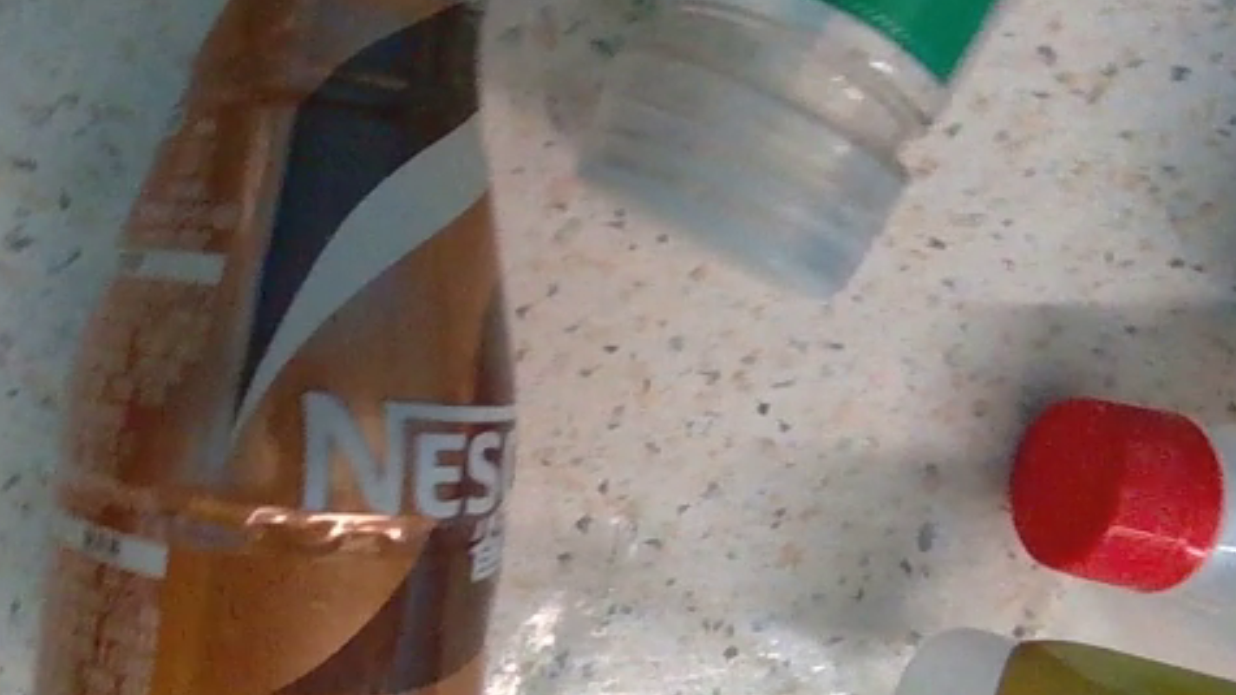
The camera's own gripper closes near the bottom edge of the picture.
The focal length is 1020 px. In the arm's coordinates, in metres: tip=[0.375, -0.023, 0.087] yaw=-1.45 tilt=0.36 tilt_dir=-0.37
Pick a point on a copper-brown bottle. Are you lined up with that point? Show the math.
Copper-brown bottle: at (295, 482)
Going straight down, the gripper lands at: (456, 599)
Offset right in the image ≈ -0.017 m
Offset up in the image ≈ 0.015 m
Image right, in the arm's axes = (cos(yaw), sin(yaw)) = (cos(-1.45), sin(-1.45)) = (0.121, -0.993)
Image up, in the arm's axes = (-sin(yaw), cos(yaw)) = (0.993, 0.121)
Move = offset right × image right + offset up × image up = -0.017 × (0.121, -0.993) + 0.015 × (0.993, 0.121) = (0.013, 0.019) m
New position = tip + move = (0.375, -0.023) + (0.013, 0.019) = (0.388, -0.004) m
Length of the move = √(0.013² + 0.019²) = 0.023 m
Lined up (within 0.02 m)? 0.023 ≥ 0.02, so no
